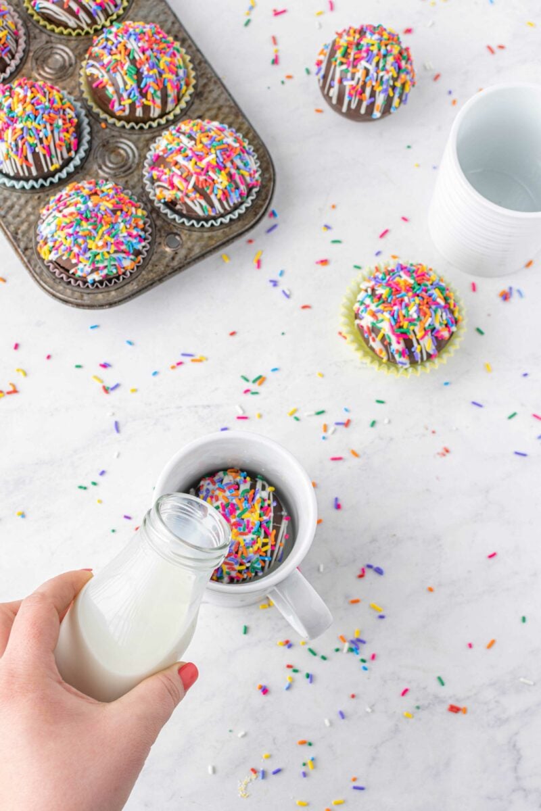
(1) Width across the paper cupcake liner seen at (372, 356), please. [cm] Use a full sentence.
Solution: To grasp the paper cupcake liner seen at (372, 356), the gripper must open about 6.9cm.
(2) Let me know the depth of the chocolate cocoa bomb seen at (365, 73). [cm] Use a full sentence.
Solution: The chocolate cocoa bomb seen at (365, 73) appears at a camera distance of 75.1cm.
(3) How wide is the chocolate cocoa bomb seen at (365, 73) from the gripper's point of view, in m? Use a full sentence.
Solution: Measured across, the chocolate cocoa bomb seen at (365, 73) comes to 0.056m.
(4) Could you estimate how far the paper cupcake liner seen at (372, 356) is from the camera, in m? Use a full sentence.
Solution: The range from the camera to the paper cupcake liner seen at (372, 356) is 0.743m.
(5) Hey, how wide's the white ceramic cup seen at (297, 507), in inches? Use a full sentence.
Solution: The span of the white ceramic cup seen at (297, 507) from edge to edge is 2.9in.
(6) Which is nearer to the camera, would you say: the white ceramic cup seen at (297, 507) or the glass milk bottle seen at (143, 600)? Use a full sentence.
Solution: Of the glass milk bottle seen at (143, 600) and the white ceramic cup seen at (297, 507), the one nearer the lens is the glass milk bottle.
